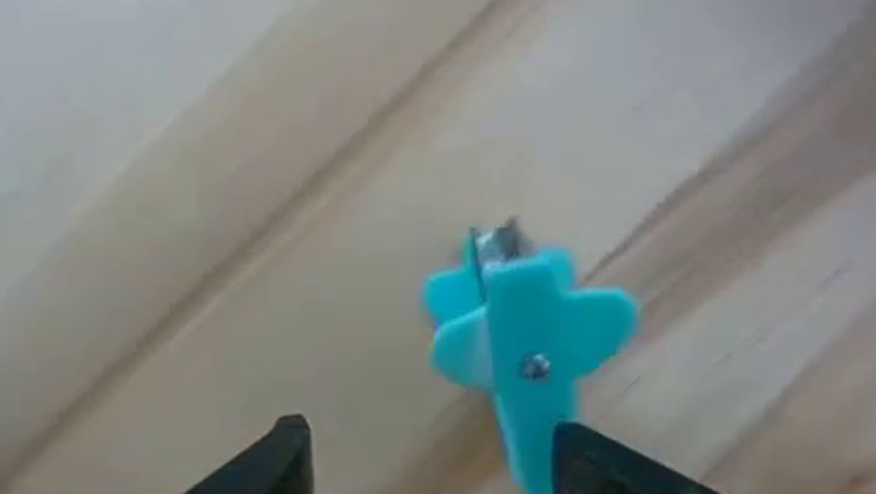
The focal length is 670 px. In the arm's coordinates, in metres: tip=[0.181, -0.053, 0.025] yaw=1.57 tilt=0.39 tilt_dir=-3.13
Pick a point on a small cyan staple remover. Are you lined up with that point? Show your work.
Small cyan staple remover: at (525, 358)
Where the gripper would land: (421, 427)
Gap right in the image ≈ 0.019 m
Gap up in the image ≈ 0.015 m
Image right, in the arm's axes = (cos(yaw), sin(yaw)) = (cos(1.57), sin(1.57)) = (0.001, 1.000)
Image up, in the arm's axes = (-sin(yaw), cos(yaw)) = (-1.000, 0.001)
Move = gap right × image right + gap up × image up = 0.019 × (0.001, 1.000) + 0.015 × (-1.000, 0.001) = (-0.015, 0.019) m
Target = tip + move = (0.181, -0.053) + (-0.015, 0.019) = (0.166, -0.034) m
Distance to move = √((-0.015)² + 0.019²) = 0.024 m
Lined up (within 0.02 m)? 0.024 ≥ 0.02, so no
